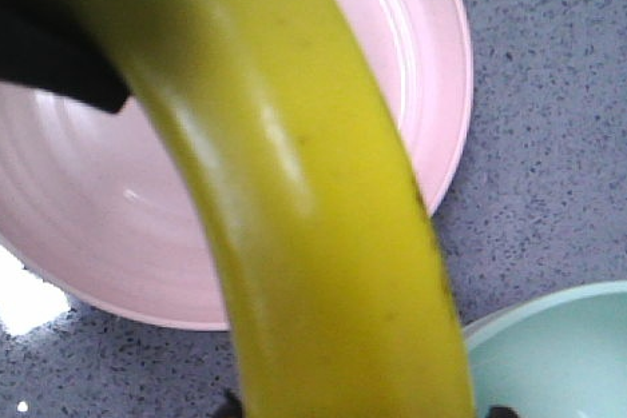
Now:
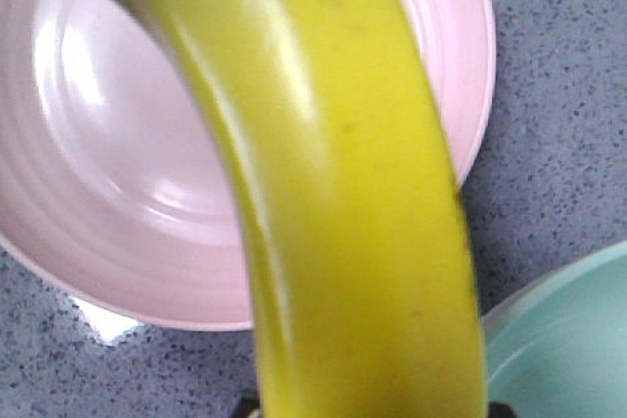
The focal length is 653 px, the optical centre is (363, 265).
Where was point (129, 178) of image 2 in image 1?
[109, 170]
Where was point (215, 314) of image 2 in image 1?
[180, 312]
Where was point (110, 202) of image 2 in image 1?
[87, 191]
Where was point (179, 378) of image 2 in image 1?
[131, 372]
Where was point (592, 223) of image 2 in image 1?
[537, 271]
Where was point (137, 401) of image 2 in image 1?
[85, 390]
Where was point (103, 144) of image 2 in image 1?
[88, 135]
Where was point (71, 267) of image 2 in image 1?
[41, 249]
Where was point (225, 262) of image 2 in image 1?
[193, 263]
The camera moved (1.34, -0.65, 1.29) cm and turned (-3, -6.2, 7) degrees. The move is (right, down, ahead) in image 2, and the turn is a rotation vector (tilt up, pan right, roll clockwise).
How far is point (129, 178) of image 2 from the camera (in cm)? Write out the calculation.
Match in image 1: (109, 170)
Lens distortion: small
Corrected for the turn = (109, 170) rotated by (3, 6.2, -7) degrees = (174, 166)
Parallax in x = 174 - 129 = 45 px
Pixels from centre = 174 - 363 = -189 px
Depth = (focal length * move right - pixels from centre * move ahead) / parallax = (653 * 1.34 - (-189) * 1.29) / 45 = (875.02 - (-243.81)) / 45 = 1118.83 / 45 = 24.9 cm
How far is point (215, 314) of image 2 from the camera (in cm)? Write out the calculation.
Match in image 1: (180, 312)
Lens distortion: small
Corrected for the turn = (180, 312) rotated by (3, 6.2, -7) degrees = (259, 294)
Parallax in x = 259 - 215 = 44 px
Pixels from centre = 259 - 363 = -104 px
Depth = (focal length * move right - pixels from centre * move ahead) / parallax = (653 * 1.34 - (-104) * 1.29) / 44 = (875.02 - (-134.16)) / 44 = 1009.18 / 44 = 22.9 cm
